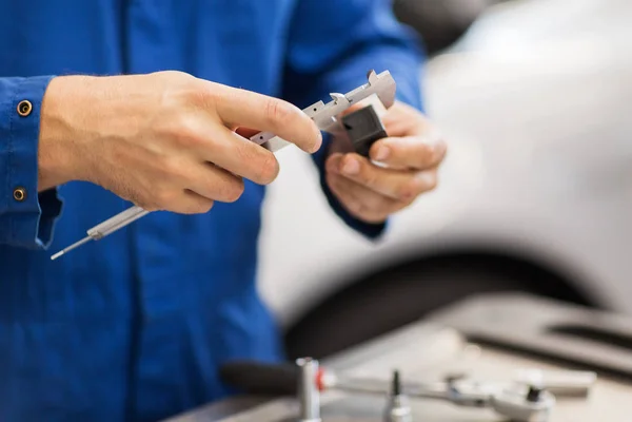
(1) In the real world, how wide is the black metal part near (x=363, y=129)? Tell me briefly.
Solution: Looks like 0.024m.
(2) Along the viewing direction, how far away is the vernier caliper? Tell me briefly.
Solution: Estimated at 0.709m.
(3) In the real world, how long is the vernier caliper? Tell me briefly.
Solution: It comes to about 0.230m.
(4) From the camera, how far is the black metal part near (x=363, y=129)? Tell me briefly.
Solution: I'd estimate 0.786m.
